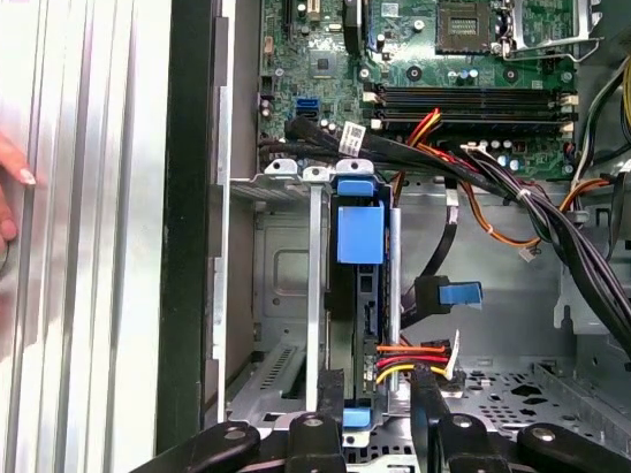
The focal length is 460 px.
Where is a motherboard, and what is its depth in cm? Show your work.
Position in the image: (384, 21)
Edges: (262, 52), (561, 54)
Apparent size = sqrt((561 - 262)^2 + (54 - 52)^2) = 299 px
True size: about 22.5 cm
Distance = focal length * true size / apparent size = 460 * 22.5 / 299 = 34.6 cm
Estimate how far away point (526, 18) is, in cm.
35.2
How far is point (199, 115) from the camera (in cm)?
19.6
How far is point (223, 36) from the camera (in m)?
0.204
